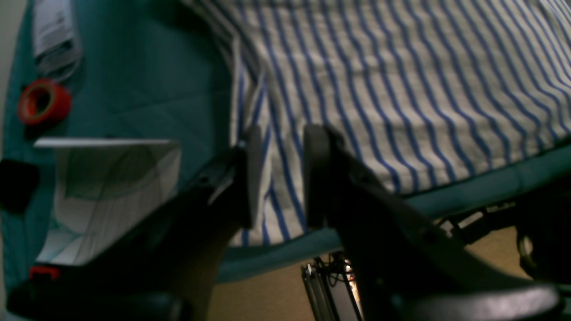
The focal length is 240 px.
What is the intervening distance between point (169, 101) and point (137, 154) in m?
0.061

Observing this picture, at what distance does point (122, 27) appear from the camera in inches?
10.43

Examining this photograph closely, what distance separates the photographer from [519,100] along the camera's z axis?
0.234 meters

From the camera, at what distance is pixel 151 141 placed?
8.58 inches

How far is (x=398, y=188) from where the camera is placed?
218mm

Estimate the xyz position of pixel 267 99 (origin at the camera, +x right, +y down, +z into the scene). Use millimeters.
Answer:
(-23, -63, 239)

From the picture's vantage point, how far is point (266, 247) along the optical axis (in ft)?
0.725

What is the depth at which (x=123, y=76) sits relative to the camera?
252 mm

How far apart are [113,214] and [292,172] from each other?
0.168 meters

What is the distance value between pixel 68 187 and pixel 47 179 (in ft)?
0.100

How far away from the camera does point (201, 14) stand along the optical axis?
0.849 feet

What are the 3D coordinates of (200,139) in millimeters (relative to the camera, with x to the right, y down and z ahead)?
(-88, -23, 237)

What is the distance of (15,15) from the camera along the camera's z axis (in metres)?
0.267

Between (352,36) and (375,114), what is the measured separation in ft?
0.297

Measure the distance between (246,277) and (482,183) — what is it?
23.4 centimetres

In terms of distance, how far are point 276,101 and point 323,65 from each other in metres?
0.062

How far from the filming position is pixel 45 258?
0.684 ft

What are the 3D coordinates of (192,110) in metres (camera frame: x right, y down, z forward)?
(-0.098, -0.053, 0.243)
